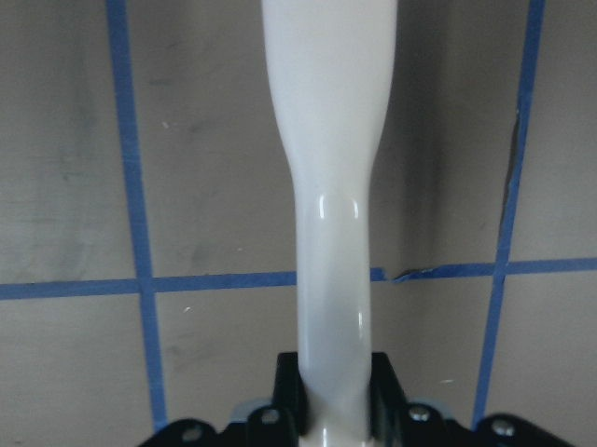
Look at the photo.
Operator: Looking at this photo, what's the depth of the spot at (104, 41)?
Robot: about 22.6 centimetres
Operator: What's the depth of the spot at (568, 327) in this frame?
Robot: about 32.4 centimetres
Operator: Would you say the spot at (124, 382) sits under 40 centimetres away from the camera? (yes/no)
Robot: yes
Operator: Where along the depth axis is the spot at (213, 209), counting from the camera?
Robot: about 26.0 centimetres
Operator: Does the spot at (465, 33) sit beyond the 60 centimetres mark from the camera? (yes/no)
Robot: no
